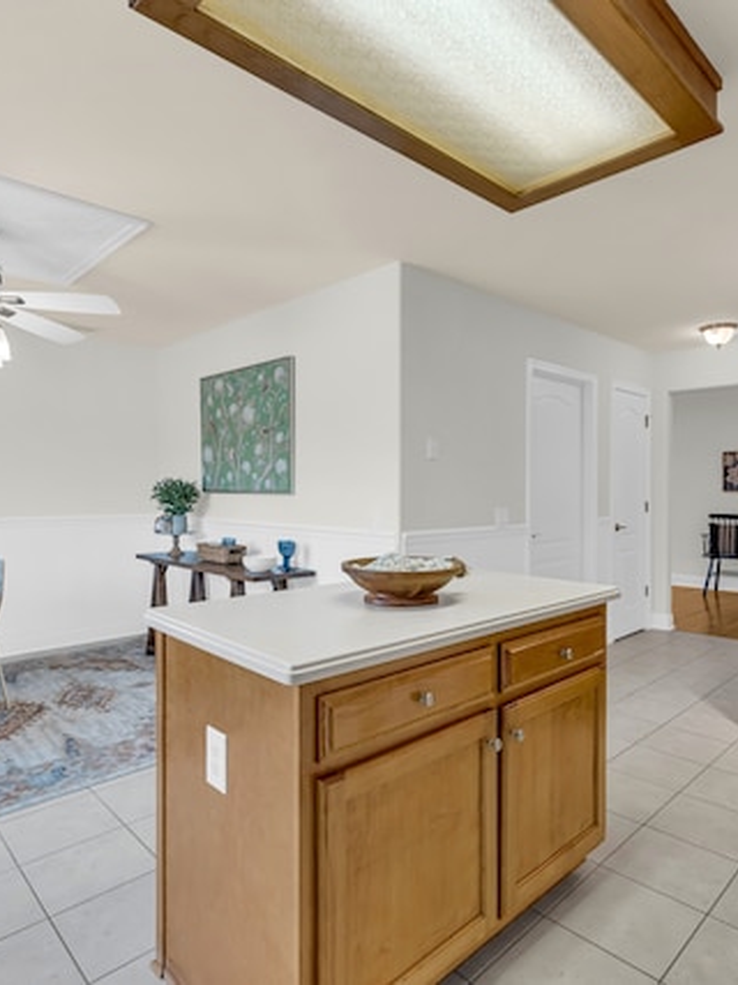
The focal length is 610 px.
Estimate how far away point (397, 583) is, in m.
1.674
